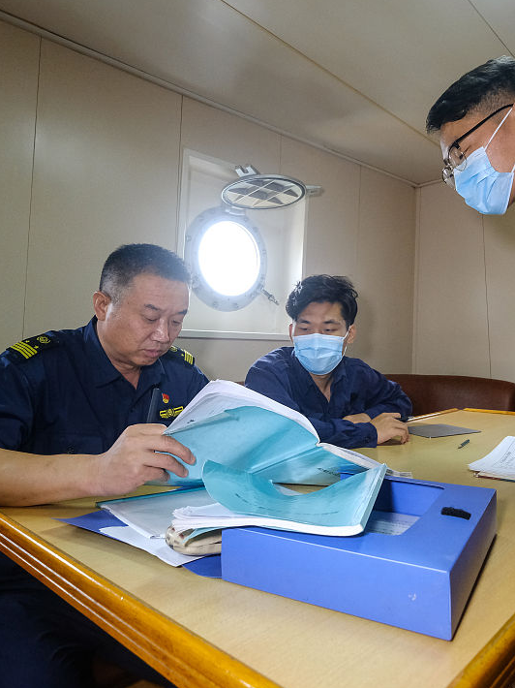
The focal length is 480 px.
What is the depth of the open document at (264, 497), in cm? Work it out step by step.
Opposite edges: (175, 511), (371, 512)
True size: about 26.3 cm
Apparent size = sqrt((371 - 175)^2 + (512 - 511)^2) = 196 px
Depth = focal length * true size / apparent size = 480 * 26.3 / 196 = 64.4 cm
